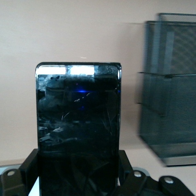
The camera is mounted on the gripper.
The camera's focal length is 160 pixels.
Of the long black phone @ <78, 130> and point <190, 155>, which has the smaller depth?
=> Looks like the long black phone @ <78, 130>.
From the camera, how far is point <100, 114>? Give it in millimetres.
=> Approximately 139 millimetres.
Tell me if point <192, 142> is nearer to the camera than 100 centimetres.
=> Yes.
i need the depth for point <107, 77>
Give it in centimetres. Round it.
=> Point <107, 77> sits about 14 centimetres away.
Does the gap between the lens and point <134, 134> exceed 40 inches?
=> No.
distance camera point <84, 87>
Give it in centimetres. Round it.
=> Depth: 14 centimetres.
